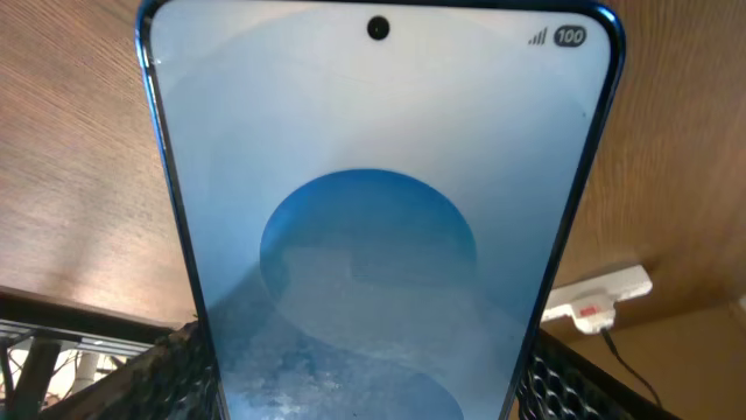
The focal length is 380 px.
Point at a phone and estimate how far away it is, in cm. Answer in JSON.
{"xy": [379, 126], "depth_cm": 6.5}
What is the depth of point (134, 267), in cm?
32.6
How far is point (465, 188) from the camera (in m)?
0.070
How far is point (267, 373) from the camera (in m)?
0.091
